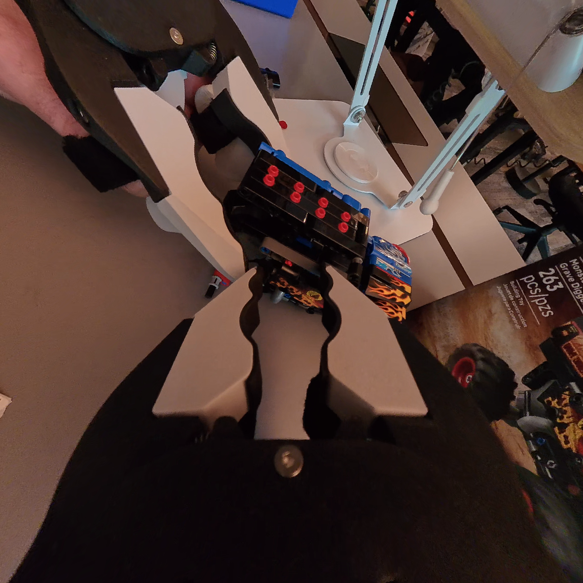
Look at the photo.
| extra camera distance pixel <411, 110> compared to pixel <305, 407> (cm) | 26.0 |
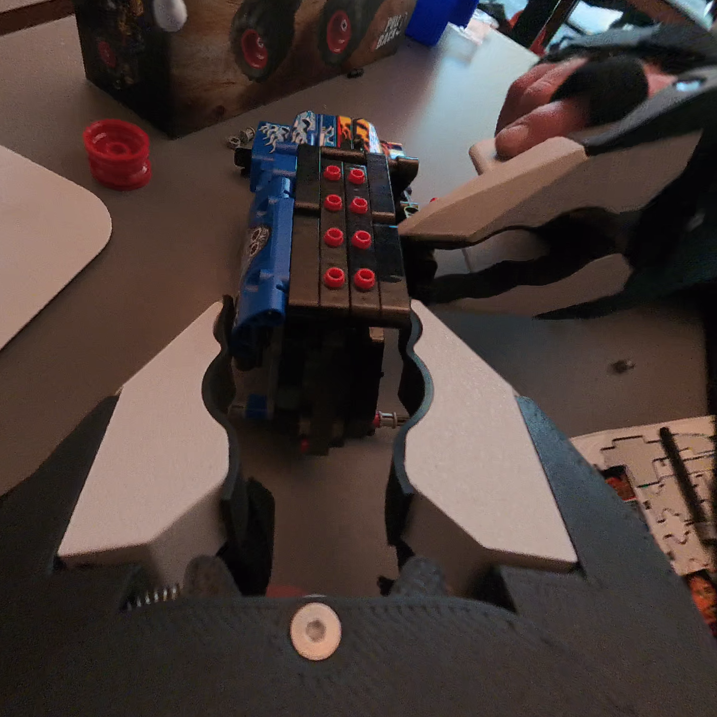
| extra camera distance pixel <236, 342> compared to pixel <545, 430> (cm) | 2.7 |
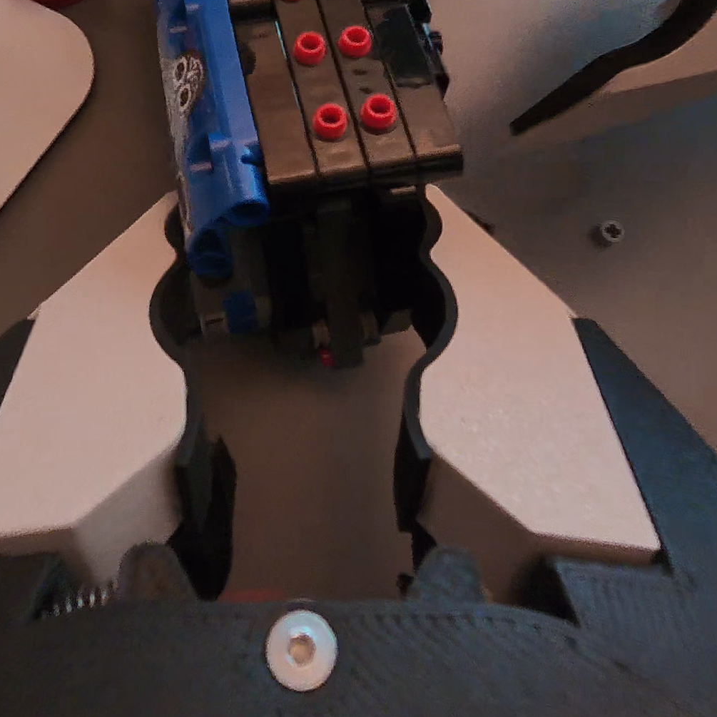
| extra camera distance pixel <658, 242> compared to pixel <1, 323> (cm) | 3.1 |
